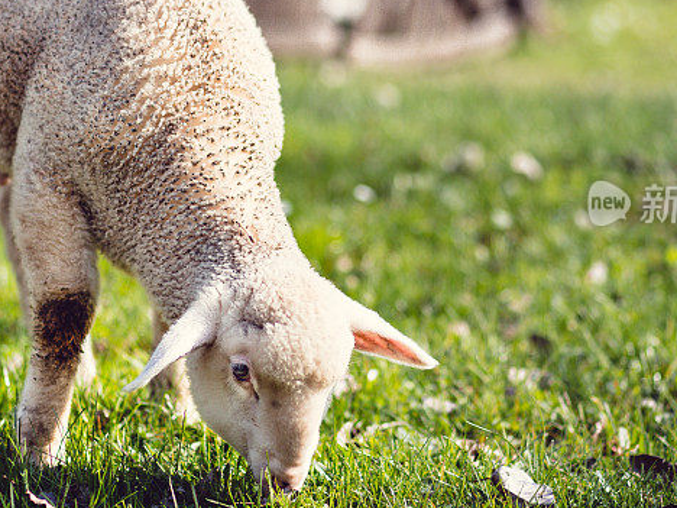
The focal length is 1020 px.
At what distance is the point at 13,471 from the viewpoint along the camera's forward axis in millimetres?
2663

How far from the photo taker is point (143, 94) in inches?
97.9

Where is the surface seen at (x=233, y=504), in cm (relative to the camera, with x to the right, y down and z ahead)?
(-27, 64, 264)

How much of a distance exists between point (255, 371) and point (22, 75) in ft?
3.42

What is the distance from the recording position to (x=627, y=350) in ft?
11.8

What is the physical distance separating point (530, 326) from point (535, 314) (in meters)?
0.11

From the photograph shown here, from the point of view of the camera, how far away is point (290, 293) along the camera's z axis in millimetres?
2366

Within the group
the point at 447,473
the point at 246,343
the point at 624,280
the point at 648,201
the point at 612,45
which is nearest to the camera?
the point at 246,343

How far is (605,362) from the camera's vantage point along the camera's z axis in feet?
11.6

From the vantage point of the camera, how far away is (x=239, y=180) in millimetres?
2570

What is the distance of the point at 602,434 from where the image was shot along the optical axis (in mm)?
3211

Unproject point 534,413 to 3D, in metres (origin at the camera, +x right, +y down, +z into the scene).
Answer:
(0.61, 0.50, 3.23)

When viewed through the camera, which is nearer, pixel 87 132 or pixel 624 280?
pixel 87 132

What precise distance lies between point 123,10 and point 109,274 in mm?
1674

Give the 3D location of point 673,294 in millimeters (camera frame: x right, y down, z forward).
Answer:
(1339, 161, 4095)

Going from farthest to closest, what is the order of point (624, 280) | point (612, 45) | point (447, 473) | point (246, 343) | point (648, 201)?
point (612, 45) > point (648, 201) > point (624, 280) > point (447, 473) > point (246, 343)

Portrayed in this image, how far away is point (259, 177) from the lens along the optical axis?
2.62m

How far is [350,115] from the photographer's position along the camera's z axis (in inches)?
238

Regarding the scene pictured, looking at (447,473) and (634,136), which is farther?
(634,136)

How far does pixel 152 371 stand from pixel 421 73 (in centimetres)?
645

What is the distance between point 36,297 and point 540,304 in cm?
209

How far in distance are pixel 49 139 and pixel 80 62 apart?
21 centimetres

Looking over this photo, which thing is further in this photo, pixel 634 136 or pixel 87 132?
pixel 634 136
